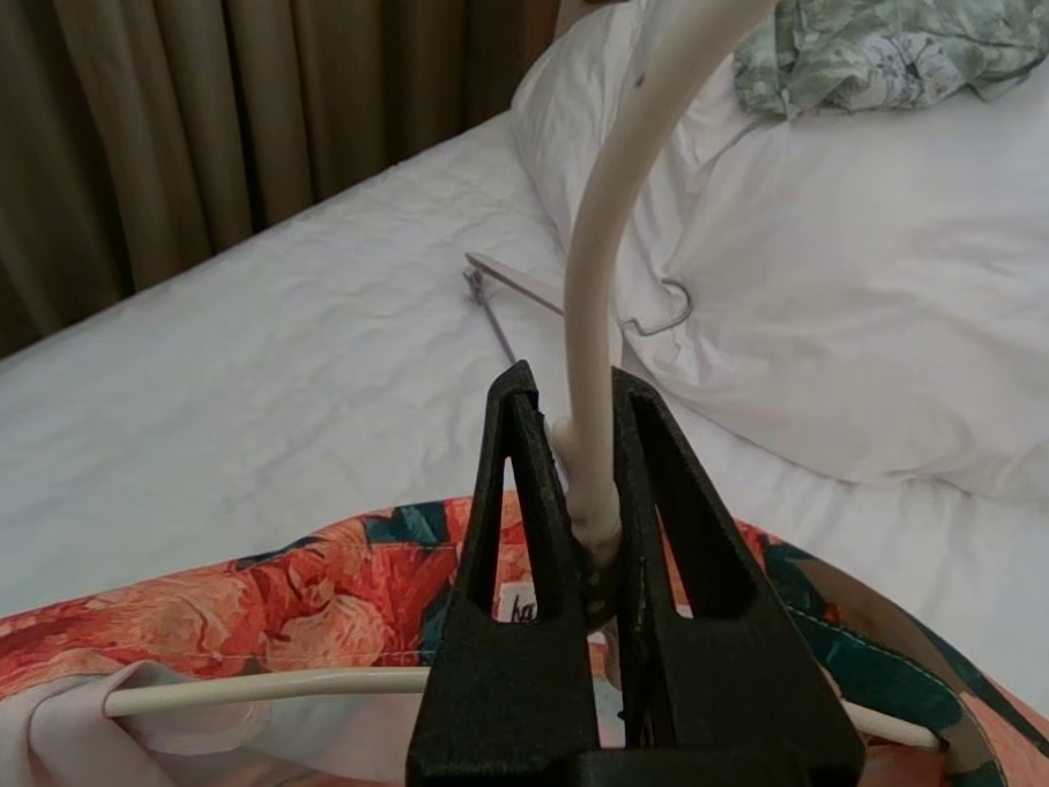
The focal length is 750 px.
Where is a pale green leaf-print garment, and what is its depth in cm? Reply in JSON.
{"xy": [843, 56], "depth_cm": 77.8}
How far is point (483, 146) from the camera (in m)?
1.24
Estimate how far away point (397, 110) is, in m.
1.81
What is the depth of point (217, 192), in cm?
154.7
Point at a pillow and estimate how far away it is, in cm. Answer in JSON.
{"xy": [966, 264], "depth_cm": 77.4}
